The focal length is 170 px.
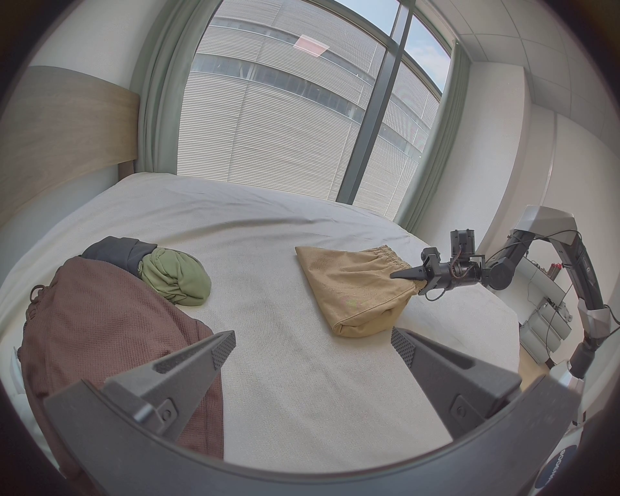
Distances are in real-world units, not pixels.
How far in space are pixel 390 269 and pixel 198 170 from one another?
123.9 centimetres

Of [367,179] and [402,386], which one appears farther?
[367,179]

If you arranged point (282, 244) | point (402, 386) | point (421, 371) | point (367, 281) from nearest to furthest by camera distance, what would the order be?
1. point (421, 371)
2. point (402, 386)
3. point (367, 281)
4. point (282, 244)

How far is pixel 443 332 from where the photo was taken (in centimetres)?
31.8

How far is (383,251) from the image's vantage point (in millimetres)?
429

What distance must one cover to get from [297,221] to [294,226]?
2.39 inches

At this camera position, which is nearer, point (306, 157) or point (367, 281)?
point (367, 281)

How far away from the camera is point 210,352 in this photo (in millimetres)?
66

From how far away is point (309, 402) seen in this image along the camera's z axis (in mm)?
158

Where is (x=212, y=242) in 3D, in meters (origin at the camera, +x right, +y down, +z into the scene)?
(-0.233, -0.015, 0.367)

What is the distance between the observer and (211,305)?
9.25 inches

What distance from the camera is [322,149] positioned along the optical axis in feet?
4.035

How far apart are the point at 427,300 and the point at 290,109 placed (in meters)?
1.361

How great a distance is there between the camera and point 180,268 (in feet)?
0.722

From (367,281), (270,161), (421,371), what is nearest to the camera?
(421,371)

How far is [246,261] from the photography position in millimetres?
353

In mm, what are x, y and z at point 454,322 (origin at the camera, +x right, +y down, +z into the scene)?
(407, 209, 353)

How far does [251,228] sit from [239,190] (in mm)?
495

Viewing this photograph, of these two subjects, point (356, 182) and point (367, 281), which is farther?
point (356, 182)

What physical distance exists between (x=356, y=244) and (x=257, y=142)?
0.984 meters

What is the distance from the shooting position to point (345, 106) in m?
1.096

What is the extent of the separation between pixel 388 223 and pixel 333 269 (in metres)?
1.090

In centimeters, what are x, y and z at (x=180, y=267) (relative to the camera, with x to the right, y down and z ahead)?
(-20.5, 3.0, 22.2)
